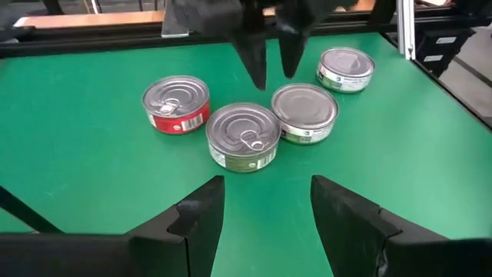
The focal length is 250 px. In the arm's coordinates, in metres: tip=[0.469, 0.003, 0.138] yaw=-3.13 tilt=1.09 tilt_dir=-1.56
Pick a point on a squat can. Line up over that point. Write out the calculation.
Squat can: at (304, 106)
Where the gripper would land: (261, 275)
Gap right in the picture ≈ 0.059 m
Gap up in the picture ≈ 0.184 m
Picture right, in the arm's axes = (cos(yaw), sin(yaw)) = (cos(-3.13), sin(-3.13)) = (-1.000, -0.012)
Picture up, in the arm's axes = (-sin(yaw), cos(yaw)) = (0.012, -1.000)
Move = gap right × picture right + gap up × picture up = 0.059 × (-1.000, -0.012) + 0.184 × (0.012, -1.000) = (-0.057, -0.185) m
Target = tip + move = (0.469, 0.003) + (-0.057, -0.185) = (0.412, -0.182) m
Distance to move = √((-0.057)² + (-0.185)²) = 0.194 m
Lined up to begin with (within 0.02 m)? 0.194 ≥ 0.02, so no
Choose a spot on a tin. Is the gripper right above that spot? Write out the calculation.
Tin: at (177, 96)
Where the gripper would land: (261, 275)
Gap right in the picture ≈ -0.103 m
Gap up in the picture ≈ 0.197 m
Picture right, in the arm's axes = (cos(yaw), sin(yaw)) = (cos(-3.13), sin(-3.13)) = (-1.000, -0.012)
Picture up, in the arm's axes = (-sin(yaw), cos(yaw)) = (0.012, -1.000)
Move = gap right × picture right + gap up × picture up = -0.103 × (-1.000, -0.012) + 0.197 × (0.012, -1.000) = (0.105, -0.196) m
Target = tip + move = (0.469, 0.003) + (0.105, -0.196) = (0.574, -0.193) m
Distance to move = √(0.105² + (-0.196)²) = 0.222 m
Lined up (within 0.02 m)? 0.222 ≥ 0.02, so no
